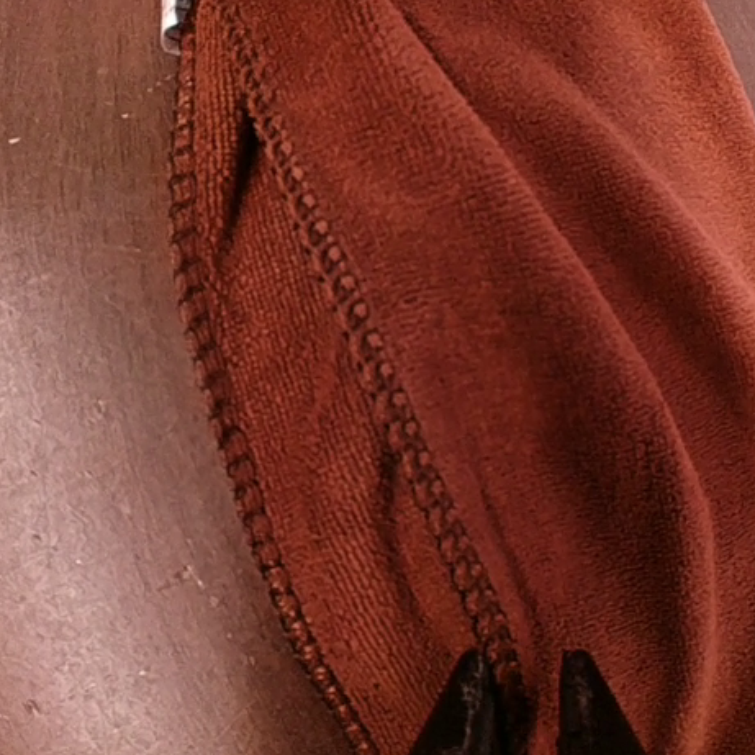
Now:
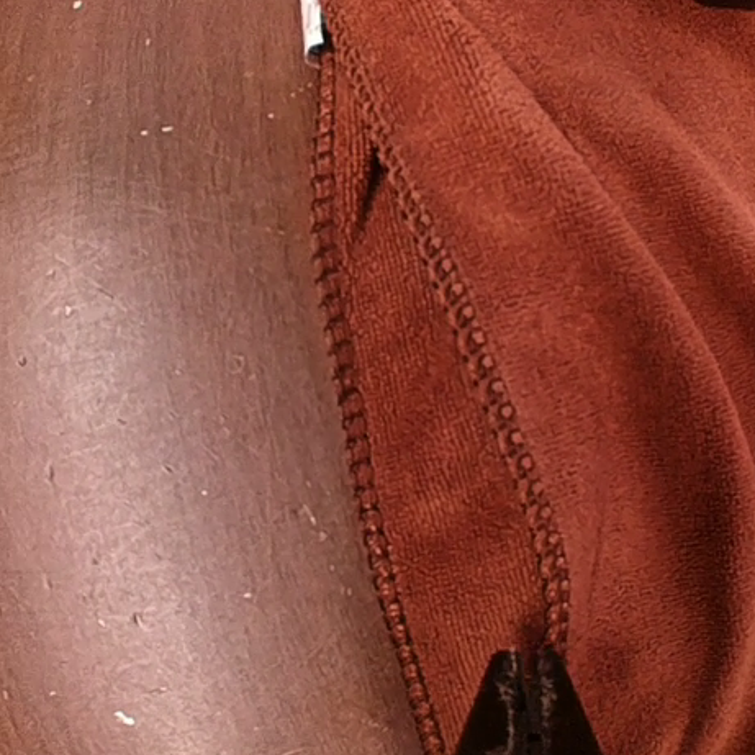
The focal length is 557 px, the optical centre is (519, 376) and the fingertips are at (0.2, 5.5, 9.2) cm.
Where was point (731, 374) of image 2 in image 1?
[661, 373]
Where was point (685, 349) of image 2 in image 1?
[616, 348]
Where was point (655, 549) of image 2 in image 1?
[594, 577]
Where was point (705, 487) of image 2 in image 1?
[647, 505]
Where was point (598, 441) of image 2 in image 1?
[517, 461]
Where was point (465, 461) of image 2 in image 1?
[363, 500]
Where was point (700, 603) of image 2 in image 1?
[649, 630]
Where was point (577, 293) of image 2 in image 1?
[484, 290]
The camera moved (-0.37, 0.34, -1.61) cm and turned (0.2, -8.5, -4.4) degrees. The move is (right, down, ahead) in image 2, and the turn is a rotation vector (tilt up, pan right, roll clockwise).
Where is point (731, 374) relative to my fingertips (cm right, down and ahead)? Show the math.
Match in image 1: (661, 373)
Lens distortion: too large to triangulate
Estimated depth ≈ 12.1 cm
Right of the camera ≈ 4.8 cm
Down from the camera ≈ -0.1 cm
Offset = (right, down, depth) - fingertips = (4.8, -0.1, 12.1) - (0.2, 5.5, 9.2) = (4.6, -5.6, 2.9) cm
Between the fingers? no
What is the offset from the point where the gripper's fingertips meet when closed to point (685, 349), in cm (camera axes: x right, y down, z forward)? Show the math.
Match in image 1: (616, 348)
Lens distortion: too large to triangulate
Estimated depth ≈ 11.3 cm
Right of the camera = (x - centre x) * depth / focal length = (685 - 519) * 11.3 / 557 = 3.4 cm
Down from the camera = (y - centre y) * depth / focal length = (349 - 376) * 11.3 / 557 = -0.5 cm
Offset = (right, down, depth) - fingertips = (3.4, -0.5, 11.3) - (0.2, 5.5, 9.2) = (3.2, -6.0, 2.1) cm
Between the fingers? no
